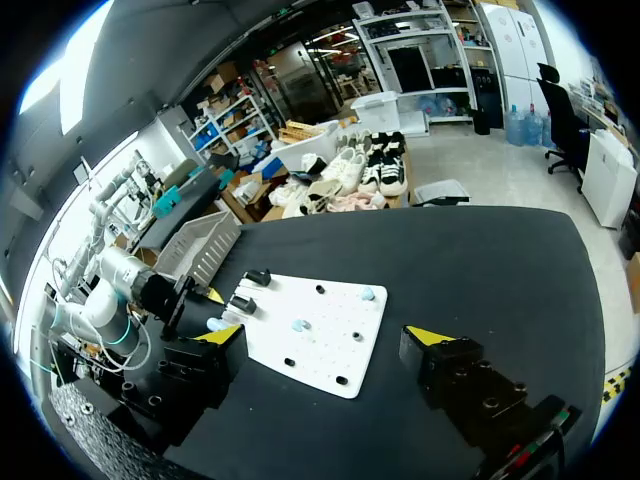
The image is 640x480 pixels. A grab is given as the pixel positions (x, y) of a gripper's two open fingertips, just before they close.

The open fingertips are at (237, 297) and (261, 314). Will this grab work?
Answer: Yes

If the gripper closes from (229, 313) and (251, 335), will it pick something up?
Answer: No

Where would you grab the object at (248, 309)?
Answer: [[243, 295], [250, 320]]

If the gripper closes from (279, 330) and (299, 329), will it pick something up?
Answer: No

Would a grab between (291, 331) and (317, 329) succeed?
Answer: Yes

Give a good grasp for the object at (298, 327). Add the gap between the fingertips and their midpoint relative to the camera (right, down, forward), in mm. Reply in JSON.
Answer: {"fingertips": [[301, 348], [307, 312]], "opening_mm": 56, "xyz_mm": [-29, 111, 282]}

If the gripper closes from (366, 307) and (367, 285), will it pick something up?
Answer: Yes

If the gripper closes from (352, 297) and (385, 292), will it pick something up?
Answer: Yes

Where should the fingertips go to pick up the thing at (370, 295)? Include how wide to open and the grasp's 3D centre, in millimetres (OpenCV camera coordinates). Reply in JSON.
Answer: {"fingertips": [[367, 285], [370, 307]], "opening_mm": 36, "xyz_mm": [61, 62, 283]}

